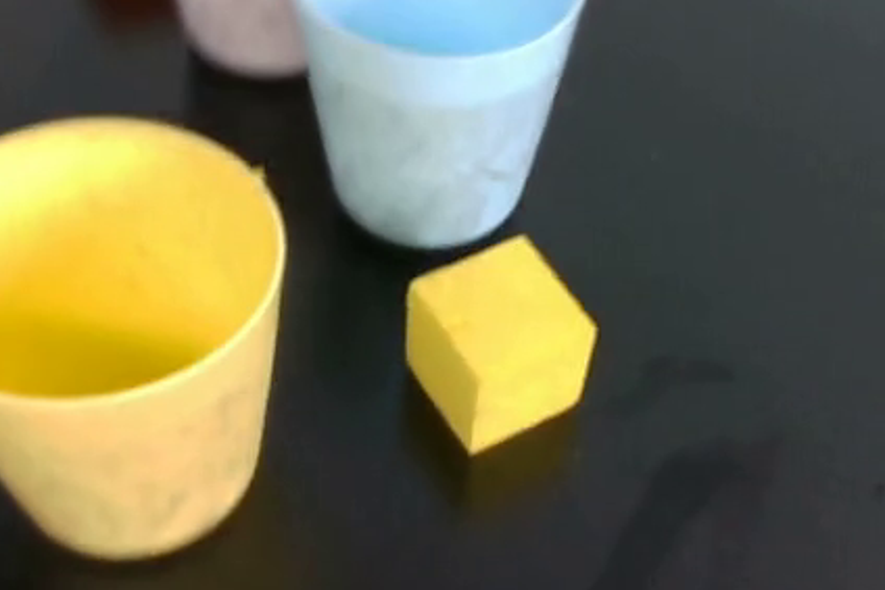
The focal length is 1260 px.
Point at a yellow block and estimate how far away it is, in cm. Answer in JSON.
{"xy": [501, 338], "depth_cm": 32.0}
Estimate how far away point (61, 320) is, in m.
0.318
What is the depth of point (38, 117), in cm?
40.8
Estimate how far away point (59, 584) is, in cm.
30.5
